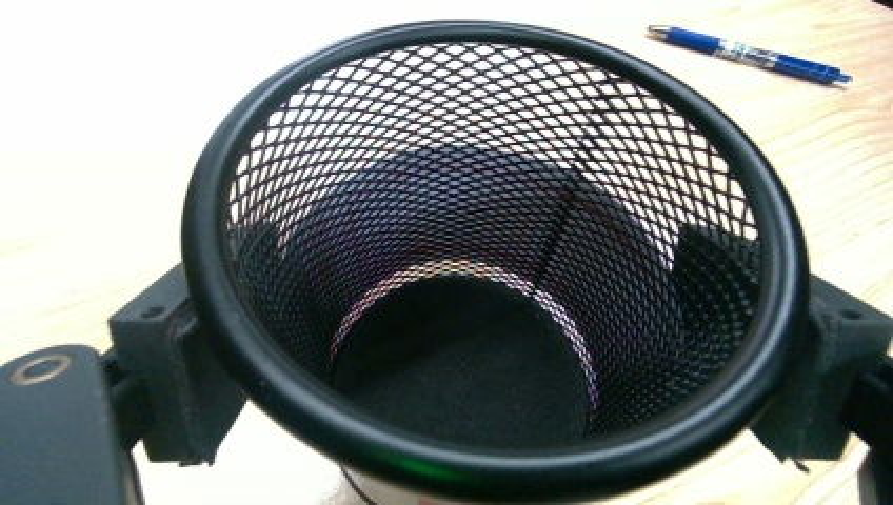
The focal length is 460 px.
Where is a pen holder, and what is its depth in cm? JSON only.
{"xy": [493, 257], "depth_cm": 14.8}
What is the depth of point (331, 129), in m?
0.103
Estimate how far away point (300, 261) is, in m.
0.108
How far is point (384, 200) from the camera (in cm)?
12.5
